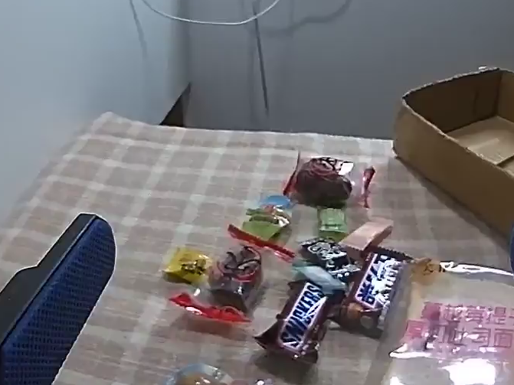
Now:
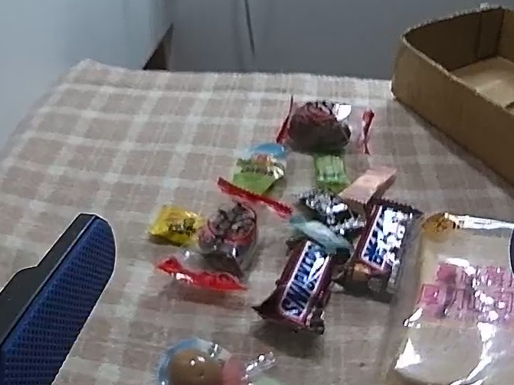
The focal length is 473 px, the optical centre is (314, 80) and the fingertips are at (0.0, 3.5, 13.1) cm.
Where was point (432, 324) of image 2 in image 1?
[416, 355]
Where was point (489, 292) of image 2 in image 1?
[468, 327]
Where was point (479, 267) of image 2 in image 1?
[461, 306]
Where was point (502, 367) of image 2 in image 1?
out of view
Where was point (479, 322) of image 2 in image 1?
[458, 354]
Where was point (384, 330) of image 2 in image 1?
[373, 362]
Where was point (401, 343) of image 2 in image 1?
[387, 371]
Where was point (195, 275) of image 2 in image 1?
[204, 308]
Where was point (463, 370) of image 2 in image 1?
out of view
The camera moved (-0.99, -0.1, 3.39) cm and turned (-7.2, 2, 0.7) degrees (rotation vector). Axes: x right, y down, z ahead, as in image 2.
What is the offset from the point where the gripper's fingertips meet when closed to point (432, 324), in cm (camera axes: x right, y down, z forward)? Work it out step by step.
Same point in image 1: (416, 355)
Lens distortion: too large to triangulate
Depth: about 20.8 cm
Right of the camera: about 5.9 cm
Down from the camera: about 12.2 cm
From the fingertips = (right, down, depth) - fingertips = (5.9, 12.2, 20.8) - (0.0, 3.5, 13.1) = (5.9, 8.7, 7.7) cm
Would closing now pinch that exact spot? no
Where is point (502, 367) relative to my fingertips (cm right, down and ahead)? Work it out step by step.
Same point in image 1: out of view, so can't triangulate
Depth: about 18.1 cm
Right of the camera: about 8.9 cm
Down from the camera: about 13.6 cm
From the fingertips = (right, down, depth) - fingertips = (8.9, 13.6, 18.1) - (0.0, 3.5, 13.1) = (8.9, 10.1, 5.0) cm
Would closing now pinch that exact spot? no
